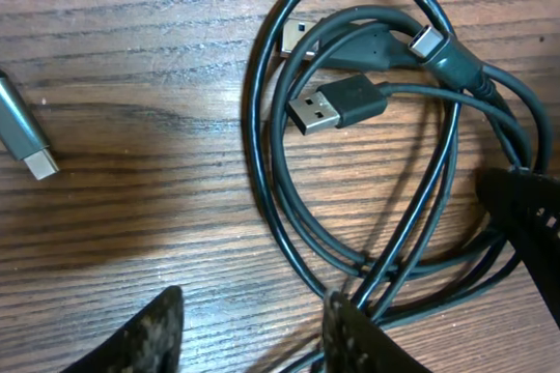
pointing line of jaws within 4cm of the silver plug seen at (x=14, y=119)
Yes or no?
no
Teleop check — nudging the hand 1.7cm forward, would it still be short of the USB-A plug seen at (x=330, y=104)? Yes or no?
yes
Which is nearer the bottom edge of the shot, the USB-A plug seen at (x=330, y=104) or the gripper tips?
The gripper tips are closer to the bottom edge than the USB-A plug seen at (x=330, y=104).
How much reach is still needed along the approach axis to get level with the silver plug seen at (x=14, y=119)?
About 18mm along the axis.
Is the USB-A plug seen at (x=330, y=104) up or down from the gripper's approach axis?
Go up.
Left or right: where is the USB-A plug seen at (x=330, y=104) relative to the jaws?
right
